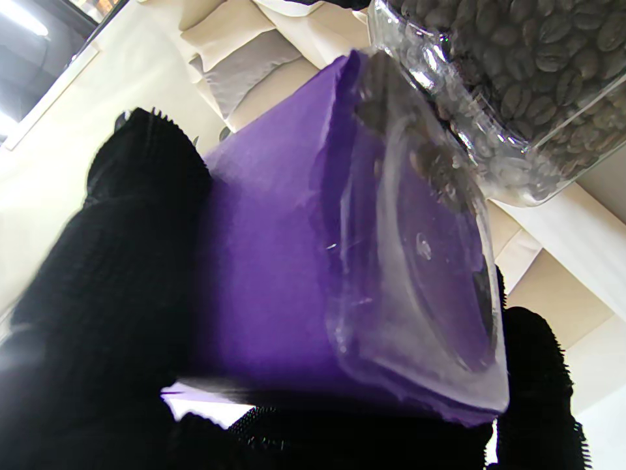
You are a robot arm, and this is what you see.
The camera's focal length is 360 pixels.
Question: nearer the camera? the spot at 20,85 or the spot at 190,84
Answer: The spot at 190,84.

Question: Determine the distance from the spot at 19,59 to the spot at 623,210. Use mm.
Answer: 3995 mm.

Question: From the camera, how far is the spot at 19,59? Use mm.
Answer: 2969 mm.

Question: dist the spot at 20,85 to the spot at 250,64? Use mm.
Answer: 3273 mm.

